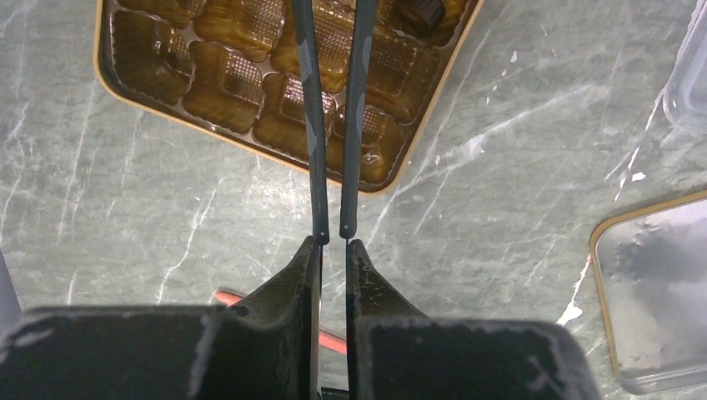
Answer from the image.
What's the 3D distance point (662, 195) to point (65, 87)?
1. 0.44 m
2. 0.31 m
1
Which one is farther, camera-wise: point (76, 242) or point (304, 282)?
1. point (76, 242)
2. point (304, 282)
1
Along the viewing direction, how far away is point (65, 87)?
1. 0.09 m
2. 0.13 m
3. 0.26 m
4. 0.18 m
3
Can you tell how far point (683, 152) is from the camera?
1. 0.16 m
2. 0.25 m
3. 0.61 m
4. 0.39 m
2
